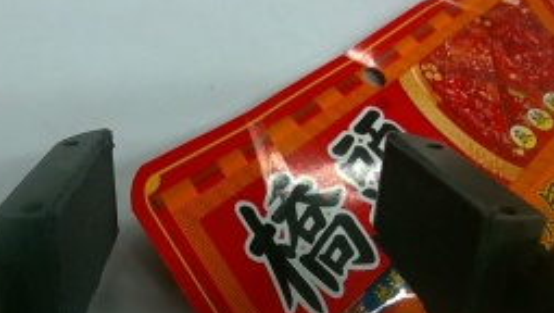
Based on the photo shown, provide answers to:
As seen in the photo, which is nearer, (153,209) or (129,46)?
(153,209)

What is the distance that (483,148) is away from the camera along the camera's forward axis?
151 mm

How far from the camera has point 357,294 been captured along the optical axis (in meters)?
0.11

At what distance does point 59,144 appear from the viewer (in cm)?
9.0

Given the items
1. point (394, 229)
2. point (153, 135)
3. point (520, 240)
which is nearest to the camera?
point (520, 240)

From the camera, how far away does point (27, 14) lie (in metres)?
0.13

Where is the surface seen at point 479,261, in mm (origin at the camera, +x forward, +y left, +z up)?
(76, -31, -16)

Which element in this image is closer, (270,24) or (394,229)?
(394,229)

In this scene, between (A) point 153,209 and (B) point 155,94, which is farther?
(B) point 155,94

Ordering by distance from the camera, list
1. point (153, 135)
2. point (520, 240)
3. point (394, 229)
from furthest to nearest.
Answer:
point (153, 135) > point (394, 229) > point (520, 240)

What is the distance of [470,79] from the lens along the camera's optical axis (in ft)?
0.54

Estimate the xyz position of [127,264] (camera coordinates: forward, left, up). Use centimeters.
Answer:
(10.7, 3.5, -2.5)

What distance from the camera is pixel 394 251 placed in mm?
102

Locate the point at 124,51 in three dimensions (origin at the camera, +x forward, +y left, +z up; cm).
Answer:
(13.1, 4.3, 3.0)

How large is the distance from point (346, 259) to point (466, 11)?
4.42 inches

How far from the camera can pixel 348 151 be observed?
0.14 meters

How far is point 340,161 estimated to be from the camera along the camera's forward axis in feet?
0.43

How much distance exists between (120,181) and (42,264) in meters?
0.05

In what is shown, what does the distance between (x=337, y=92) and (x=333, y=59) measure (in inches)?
0.53

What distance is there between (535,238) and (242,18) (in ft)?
0.35

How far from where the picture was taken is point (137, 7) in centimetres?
14.0

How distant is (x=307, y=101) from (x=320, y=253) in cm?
4.6
